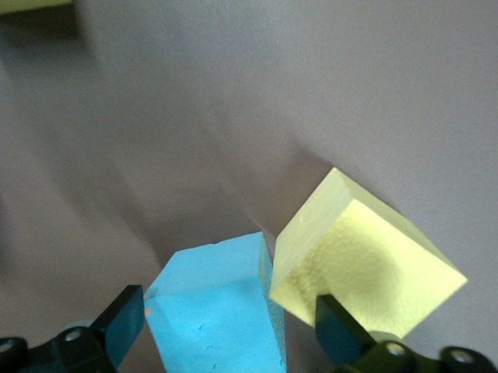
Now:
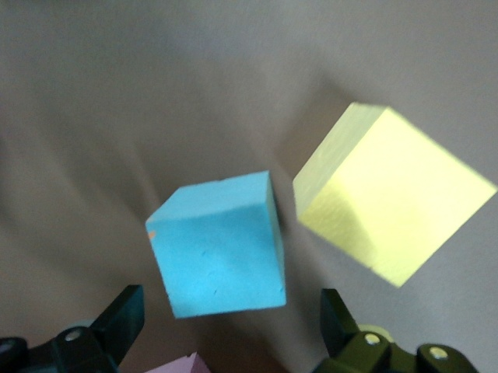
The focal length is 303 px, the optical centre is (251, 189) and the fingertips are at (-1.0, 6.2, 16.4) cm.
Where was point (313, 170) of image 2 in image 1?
[293, 236]
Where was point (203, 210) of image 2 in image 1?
[198, 284]
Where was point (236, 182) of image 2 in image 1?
[230, 245]
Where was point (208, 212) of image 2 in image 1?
[204, 287]
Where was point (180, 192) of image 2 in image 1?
[176, 257]
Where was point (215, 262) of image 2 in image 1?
[212, 336]
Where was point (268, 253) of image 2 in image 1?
[263, 327]
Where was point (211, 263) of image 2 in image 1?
[208, 338]
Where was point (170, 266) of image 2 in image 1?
[168, 342]
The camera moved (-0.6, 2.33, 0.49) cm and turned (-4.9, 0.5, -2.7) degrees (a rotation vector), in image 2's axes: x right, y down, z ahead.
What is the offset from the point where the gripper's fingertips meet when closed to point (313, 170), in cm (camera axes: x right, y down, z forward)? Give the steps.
Match in image 1: (293, 236)
Lens distortion: small
Without the rotation = (293, 236) rotated by (4.9, -0.5, 2.7) degrees = (288, 212)
Parallax in y = 212 − 170 = 42 px
Pixels from centre = 212 − 189 = 23 px
Depth = (focal length × move down − pixels from centre × move ahead) / parallax = (303 × 2.33 − 23 × 0.49) / 42 = (705.99 − 11.27) / 42 = 694.72 / 42 = 16.5 cm
Right of the camera = (x − centre x) × depth / focal length = (313 − 251) × 16.5 / 303 = 3.4 cm
Down from the camera = (y − centre y) × depth / focal length = (170 − 189) × 16.5 / 303 = -1.0 cm
From the fingertips = (right, down, depth) − fingertips = (3.4, -1.0, 16.5) − (-1.0, 6.2, 16.4) = (4.4, -7.2, 0.1) cm
Would closing now pinch that exact spot? no
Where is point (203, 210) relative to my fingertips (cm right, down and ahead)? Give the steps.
Match in image 1: (198, 284)
Lens distortion: small
Without the rotation = (198, 284) rotated by (4.9, -0.5, 2.7) degrees = (193, 254)
Parallax in y = 254 − 210 = 44 px
Pixels from centre = 254 − 189 = 65 px
Depth = (focal length × move down − pixels from centre × move ahead) / parallax = (303 × 2.33 − 65 × 0.49) / 44 = (705.99 − 31.85) / 44 = 674.14 / 44 = 15.3 cm
Right of the camera = (x − centre x) × depth / focal length = (203 − 251) × 15.3 / 303 = -2.4 cm
Down from the camera = (y − centre y) × depth / focal length = (210 − 189) × 15.3 / 303 = 1.1 cm
From the fingertips = (right, down, depth) − fingertips = (-2.4, 1.1, 15.3) − (-1.0, 6.2, 16.4) = (-1.4, -5.1, -1.1) cm
Would closing now pinch that exact spot? no
